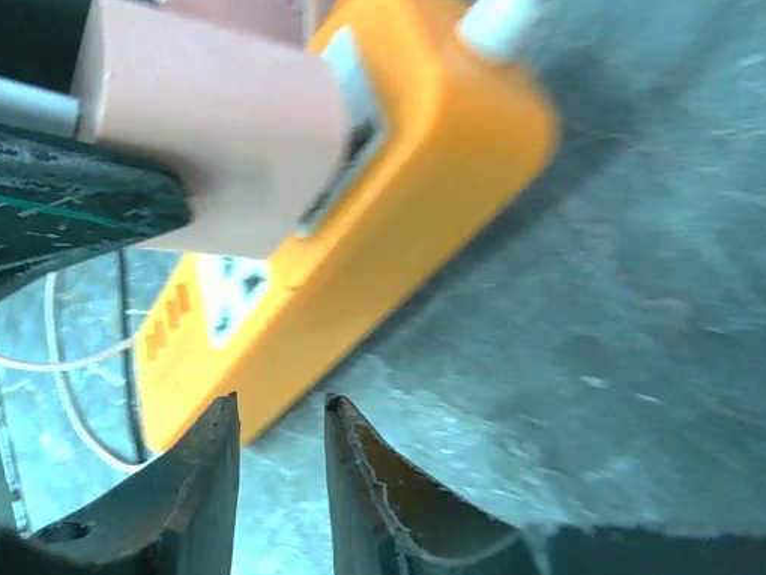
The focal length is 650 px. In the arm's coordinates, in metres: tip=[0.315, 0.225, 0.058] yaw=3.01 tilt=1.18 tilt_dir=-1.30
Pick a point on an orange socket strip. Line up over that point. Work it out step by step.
Orange socket strip: at (253, 340)
Where the gripper would land: (407, 409)
Error right in the image ≈ -0.014 m
Error up in the image ≈ 0.017 m
Image right, in the arm's axes = (cos(yaw), sin(yaw)) = (cos(3.01), sin(3.01)) = (-0.991, 0.131)
Image up, in the arm's axes = (-sin(yaw), cos(yaw)) = (-0.131, -0.991)
Move = error right · image right + error up · image up = -0.014 · (-0.991, 0.131) + 0.017 · (-0.131, -0.991) = (0.012, -0.019) m
New position = tip + move = (0.315, 0.225) + (0.012, -0.019) = (0.327, 0.206) m
Distance to move = √(0.012² + (-0.019)²) = 0.022 m
Lined up before the move (within 0.02 m)? 0.022 ≥ 0.02, so no
